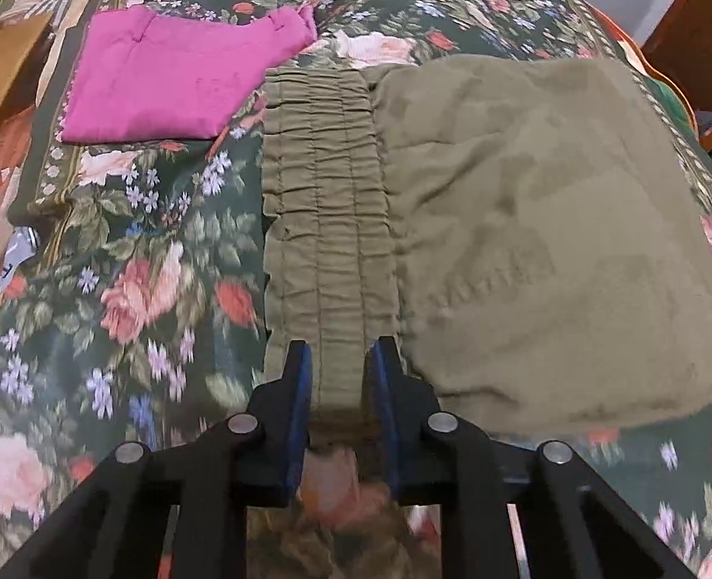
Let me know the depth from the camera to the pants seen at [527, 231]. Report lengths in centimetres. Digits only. 13.7
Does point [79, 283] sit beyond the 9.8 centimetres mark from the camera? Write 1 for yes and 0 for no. 1
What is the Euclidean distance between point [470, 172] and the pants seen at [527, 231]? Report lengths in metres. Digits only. 0.036
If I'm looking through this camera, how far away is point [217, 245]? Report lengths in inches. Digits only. 6.3
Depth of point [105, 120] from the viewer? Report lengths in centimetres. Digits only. 23.8
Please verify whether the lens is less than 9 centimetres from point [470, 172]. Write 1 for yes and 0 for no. 0
